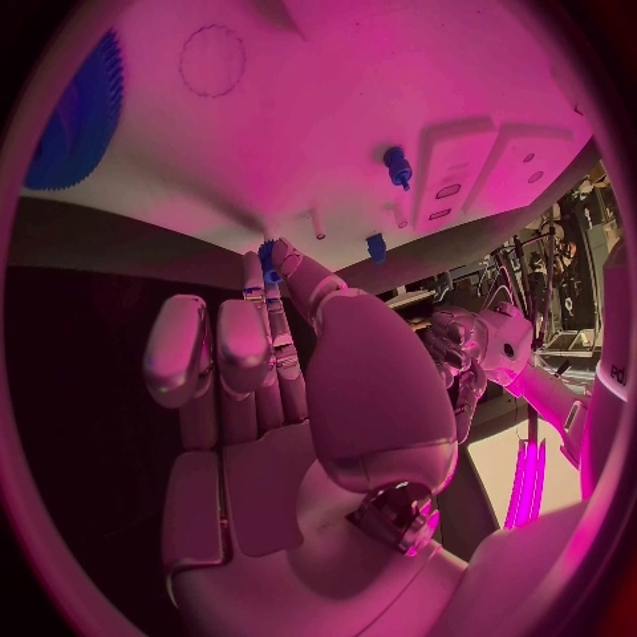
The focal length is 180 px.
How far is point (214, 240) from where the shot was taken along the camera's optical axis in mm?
127

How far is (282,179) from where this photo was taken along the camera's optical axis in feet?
0.30

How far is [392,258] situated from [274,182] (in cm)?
24.4

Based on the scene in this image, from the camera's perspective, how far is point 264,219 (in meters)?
0.12

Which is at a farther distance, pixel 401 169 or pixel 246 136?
pixel 401 169

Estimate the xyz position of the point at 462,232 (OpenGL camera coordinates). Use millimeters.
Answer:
(241, 111, -218)

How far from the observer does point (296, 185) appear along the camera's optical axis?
0.10m

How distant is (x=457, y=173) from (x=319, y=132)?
10.5 cm

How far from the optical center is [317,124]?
64mm

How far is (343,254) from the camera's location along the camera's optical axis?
8.59 inches

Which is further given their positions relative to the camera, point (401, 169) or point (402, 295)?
point (402, 295)

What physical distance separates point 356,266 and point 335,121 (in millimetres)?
223

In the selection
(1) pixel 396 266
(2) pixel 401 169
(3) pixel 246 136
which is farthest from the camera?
(1) pixel 396 266

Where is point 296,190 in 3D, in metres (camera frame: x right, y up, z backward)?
(-0.011, 0.066, -0.103)

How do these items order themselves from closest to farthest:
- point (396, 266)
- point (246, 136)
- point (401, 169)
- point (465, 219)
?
point (246, 136), point (401, 169), point (465, 219), point (396, 266)

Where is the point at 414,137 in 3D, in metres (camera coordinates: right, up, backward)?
(0.058, 0.084, -0.073)

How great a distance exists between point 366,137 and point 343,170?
0.077 ft

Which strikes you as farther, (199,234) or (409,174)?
(199,234)

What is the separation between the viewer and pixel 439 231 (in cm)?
20.3

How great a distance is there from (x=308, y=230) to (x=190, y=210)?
0.316 ft

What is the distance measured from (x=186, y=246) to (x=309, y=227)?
10.6cm

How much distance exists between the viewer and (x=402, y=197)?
0.418ft

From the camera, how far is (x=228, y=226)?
0.12m
